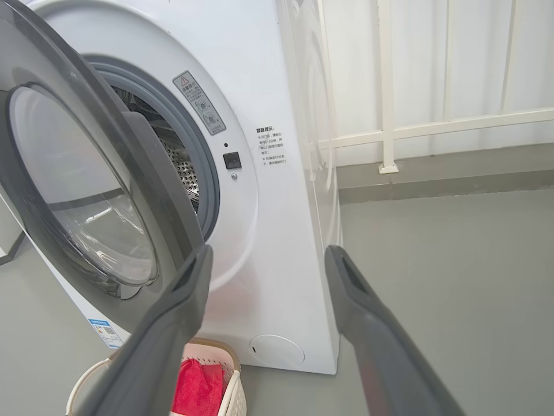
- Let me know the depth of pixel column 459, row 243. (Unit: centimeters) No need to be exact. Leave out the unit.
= 78
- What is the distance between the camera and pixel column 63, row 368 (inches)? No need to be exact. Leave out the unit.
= 26
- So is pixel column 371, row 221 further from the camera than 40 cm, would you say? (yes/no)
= yes
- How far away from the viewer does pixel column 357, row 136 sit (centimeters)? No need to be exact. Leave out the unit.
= 103
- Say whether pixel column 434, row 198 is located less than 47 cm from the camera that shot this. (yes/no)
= no
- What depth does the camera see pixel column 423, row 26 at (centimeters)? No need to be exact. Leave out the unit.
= 88
